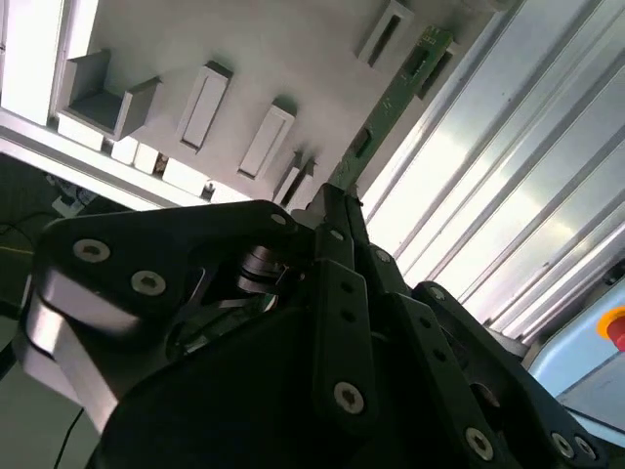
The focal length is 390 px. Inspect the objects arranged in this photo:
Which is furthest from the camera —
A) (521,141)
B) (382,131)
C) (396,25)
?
(521,141)

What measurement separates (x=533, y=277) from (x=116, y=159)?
1.161 ft

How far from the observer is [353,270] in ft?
0.368

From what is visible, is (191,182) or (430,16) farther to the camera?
(191,182)

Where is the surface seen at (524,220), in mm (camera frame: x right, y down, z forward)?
(168, -9, 302)

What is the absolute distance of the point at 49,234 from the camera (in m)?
0.072

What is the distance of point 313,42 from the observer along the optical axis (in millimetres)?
236

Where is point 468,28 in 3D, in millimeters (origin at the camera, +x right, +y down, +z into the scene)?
(94, -121, 229)

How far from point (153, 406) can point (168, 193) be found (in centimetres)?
26.8

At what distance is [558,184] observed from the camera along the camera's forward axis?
28.5 centimetres

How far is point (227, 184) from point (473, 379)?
227 mm

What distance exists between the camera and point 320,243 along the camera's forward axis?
117mm

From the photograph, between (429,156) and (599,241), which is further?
(599,241)

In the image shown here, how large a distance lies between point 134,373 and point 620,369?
42.1cm

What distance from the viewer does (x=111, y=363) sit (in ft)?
0.224

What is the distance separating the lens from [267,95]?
0.253 metres

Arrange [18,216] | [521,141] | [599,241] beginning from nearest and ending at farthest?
[521,141] → [599,241] → [18,216]

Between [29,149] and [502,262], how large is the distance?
38.6 centimetres

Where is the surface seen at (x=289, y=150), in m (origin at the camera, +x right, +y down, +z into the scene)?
(-0.015, -0.057, 0.272)

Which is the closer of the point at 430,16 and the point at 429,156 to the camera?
the point at 430,16

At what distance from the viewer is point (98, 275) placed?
2.75 inches

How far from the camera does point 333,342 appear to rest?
7.5 centimetres

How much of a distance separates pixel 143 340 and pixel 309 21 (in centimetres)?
21.8
